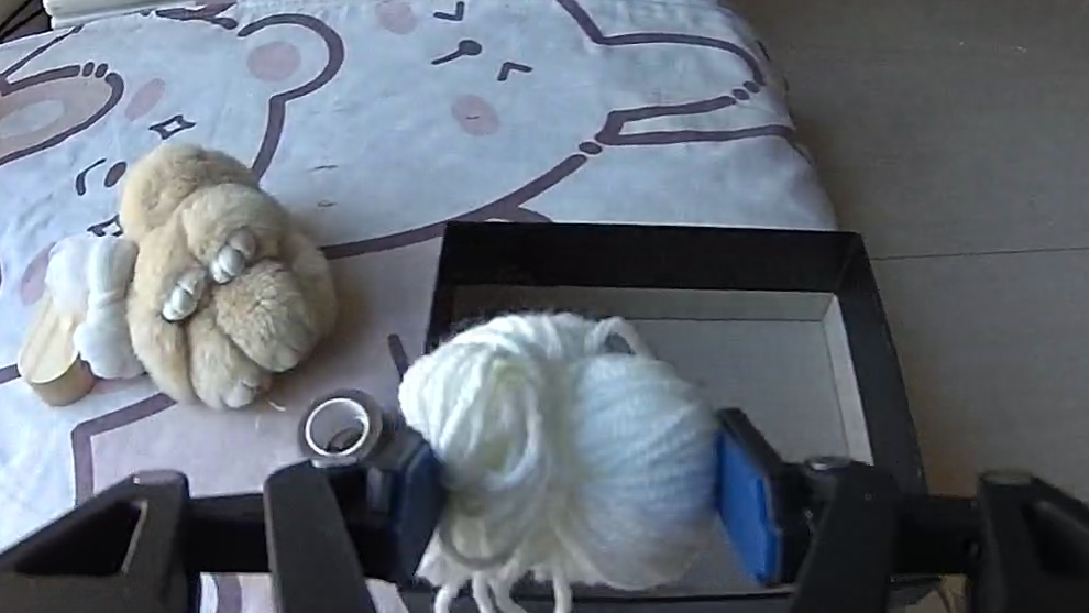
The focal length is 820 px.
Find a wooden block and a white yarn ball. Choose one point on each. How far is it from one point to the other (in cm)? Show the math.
Wooden block: pixel (61, 378), depth ≈ 36.1 cm
White yarn ball: pixel (573, 448), depth ≈ 12.6 cm
Difference across the image ≈ 27.7 cm
Depth difference = 36.1 − 12.6 = 23.5 cm
Distance = √(difference across the image² + depth difference²) = √(27.7² + 23.5²) = 36.3 cm
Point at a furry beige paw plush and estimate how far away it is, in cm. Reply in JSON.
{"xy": [231, 294], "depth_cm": 36.5}
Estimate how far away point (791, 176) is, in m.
0.509
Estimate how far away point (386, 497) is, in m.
0.103
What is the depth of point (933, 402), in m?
0.591
